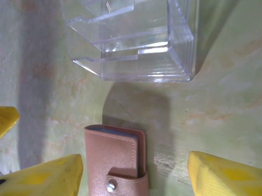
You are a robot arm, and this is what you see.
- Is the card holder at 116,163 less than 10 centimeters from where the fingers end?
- yes
